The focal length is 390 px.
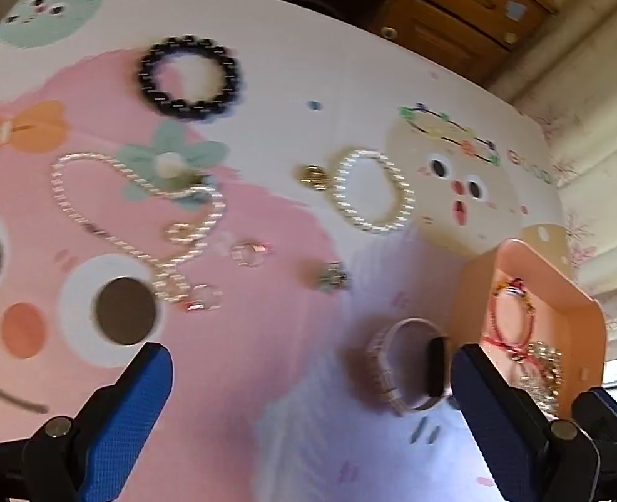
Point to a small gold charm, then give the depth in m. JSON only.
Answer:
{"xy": [313, 178], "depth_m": 0.288}

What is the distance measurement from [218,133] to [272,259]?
0.342 ft

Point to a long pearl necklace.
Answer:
(134, 215)

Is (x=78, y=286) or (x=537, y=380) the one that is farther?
(x=537, y=380)

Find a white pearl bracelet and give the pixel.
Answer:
[373,192]

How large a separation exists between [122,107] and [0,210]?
0.12m

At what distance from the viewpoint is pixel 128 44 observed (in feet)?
0.90

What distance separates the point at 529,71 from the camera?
2.391ft

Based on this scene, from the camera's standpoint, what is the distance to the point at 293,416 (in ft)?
0.73

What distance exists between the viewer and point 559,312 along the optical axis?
334 millimetres

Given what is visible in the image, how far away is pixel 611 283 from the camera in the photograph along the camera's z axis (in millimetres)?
473

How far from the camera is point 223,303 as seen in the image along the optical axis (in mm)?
234

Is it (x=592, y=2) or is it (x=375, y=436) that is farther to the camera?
(x=592, y=2)

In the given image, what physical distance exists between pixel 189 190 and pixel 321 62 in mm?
189

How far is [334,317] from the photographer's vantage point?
25.6cm

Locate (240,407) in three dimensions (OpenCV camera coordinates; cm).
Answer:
(-4.1, 9.3, 21.6)

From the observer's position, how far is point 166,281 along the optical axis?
0.23 meters

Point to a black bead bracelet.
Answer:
(191,76)

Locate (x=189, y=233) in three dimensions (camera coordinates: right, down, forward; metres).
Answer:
(-0.076, -0.011, 0.241)

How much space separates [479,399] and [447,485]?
0.21 meters
